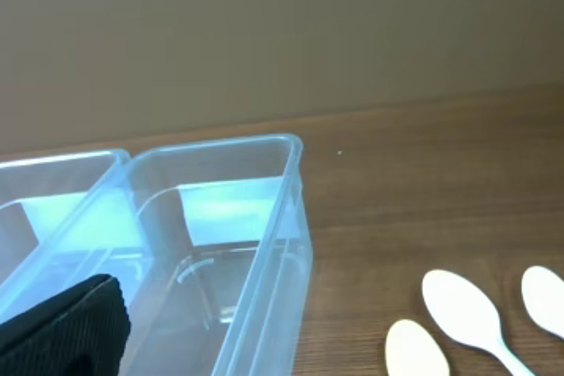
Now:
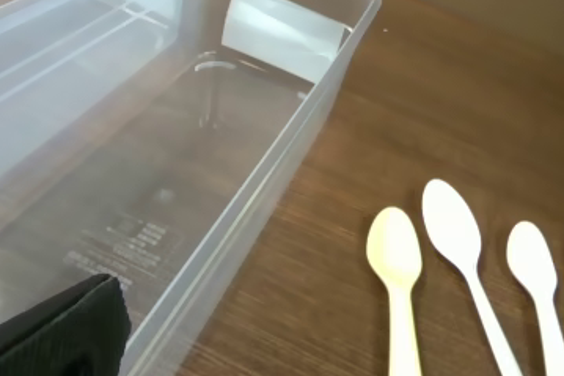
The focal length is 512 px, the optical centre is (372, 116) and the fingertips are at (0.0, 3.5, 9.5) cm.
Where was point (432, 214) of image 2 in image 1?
[436, 308]
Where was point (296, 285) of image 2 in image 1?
out of view
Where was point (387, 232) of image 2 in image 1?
[401, 348]
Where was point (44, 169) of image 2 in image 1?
out of view
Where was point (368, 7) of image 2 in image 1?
[290, 151]
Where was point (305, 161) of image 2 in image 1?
[305, 317]
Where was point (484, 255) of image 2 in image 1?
[507, 322]
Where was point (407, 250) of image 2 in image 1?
[429, 357]
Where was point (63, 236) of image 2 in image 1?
out of view
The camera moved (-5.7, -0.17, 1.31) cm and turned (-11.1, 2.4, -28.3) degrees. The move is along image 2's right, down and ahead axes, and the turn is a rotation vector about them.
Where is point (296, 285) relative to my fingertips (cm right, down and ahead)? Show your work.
In image 1: out of view, so can't triangulate
Depth by eye ≈ 27.2 cm
Right of the camera = (x - centre x) × depth / focal length = (296 - 372) × 27.2 / 512 = -4.0 cm
Down from the camera = (y - centre y) × depth / focal length = (285 - 116) × 27.2 / 512 = 9.0 cm
Offset = (right, down, depth) - fingertips = (-4.0, 9.0, 27.2) - (0.0, 3.5, 9.5) = (-4.0, 5.5, 17.7) cm
If I closed now, would that point be between the fingertips? no
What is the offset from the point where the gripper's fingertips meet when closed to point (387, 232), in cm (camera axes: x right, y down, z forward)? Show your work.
In image 1: (401, 348)
Lens distortion: small
Without the rotation = (401, 348) rotated by (11.1, -2.4, 28.3) degrees = (296, 223)
Shift in x = 296 - 387 = -91 px
Pixels from centre = 296 - 372 = -76 px
Depth = (focal length × move right - pixels from centre × move ahead) / shift = (512 × (-5.7) - (-76) × 1.31) / (-91) = (-2918.4 - (-99.56)) / (-91) = -2818.84 / (-91) = 31.0 cm
Right of the camera = (x - centre x) × depth / focal length = (387 - 372) × 31.0 / 512 = 0.9 cm
Down from the camera = (y - centre y) × depth / focal length = (232 - 116) × 31.0 / 512 = 7.0 cm
Offset = (right, down, depth) - fingertips = (0.9, 7.0, 31.0) - (0.0, 3.5, 9.5) = (0.9, 3.5, 21.5) cm
If I closed now, would that point be between the fingertips? no
